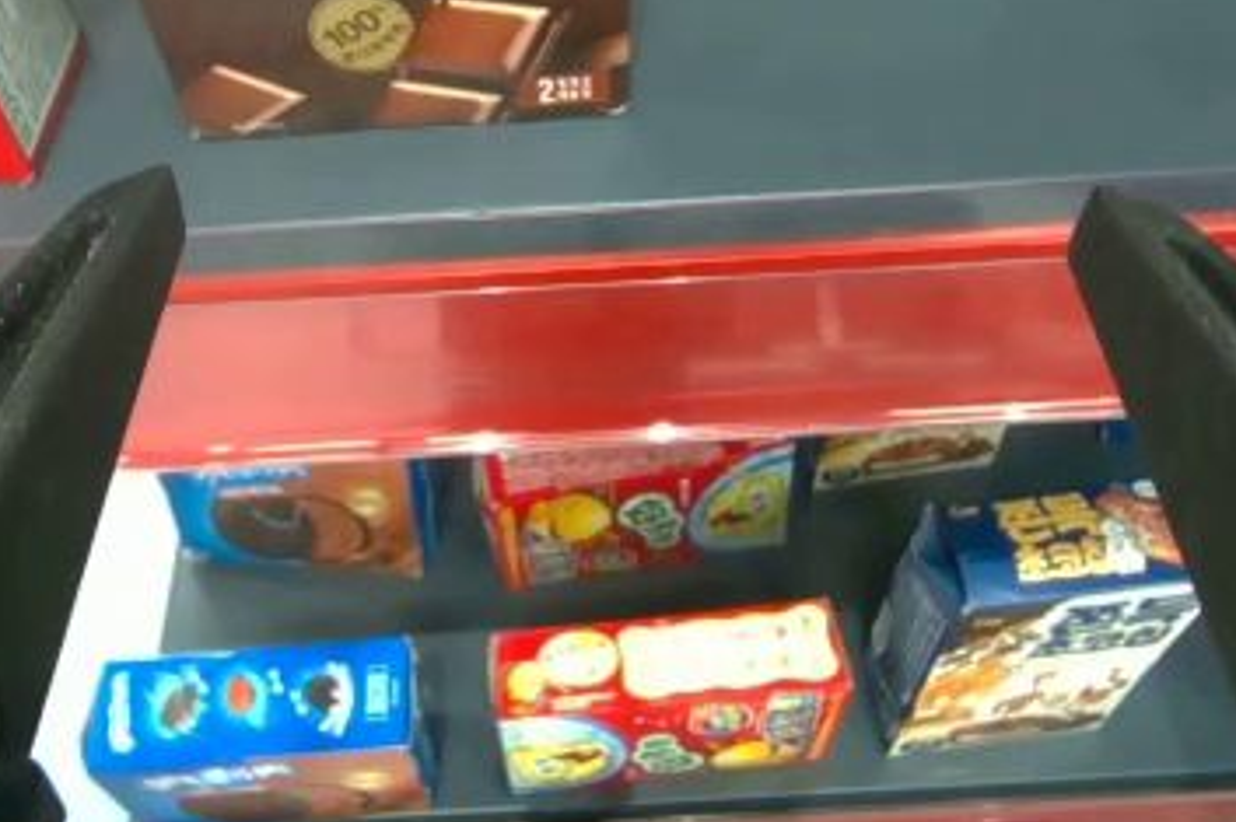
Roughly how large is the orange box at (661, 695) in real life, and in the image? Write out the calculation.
Real size ≈ 13.9 cm
Edges: (498, 714), (849, 675)
Apparent size = √((849 - 498)² + (714 - 675)²) = 353 px
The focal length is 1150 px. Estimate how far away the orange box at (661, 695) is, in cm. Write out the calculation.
Distance from the camera = focal length · real size / apparent size = 1150 · 13.9 / 353 = 45.3 cm
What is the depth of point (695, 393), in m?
0.220
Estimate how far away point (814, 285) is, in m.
0.211
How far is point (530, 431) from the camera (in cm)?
22.3
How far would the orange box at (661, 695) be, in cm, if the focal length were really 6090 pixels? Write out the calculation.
Distance from the camera = focal length · real size / apparent size = 6090 · 13.9 / 353 = 239.8 cm
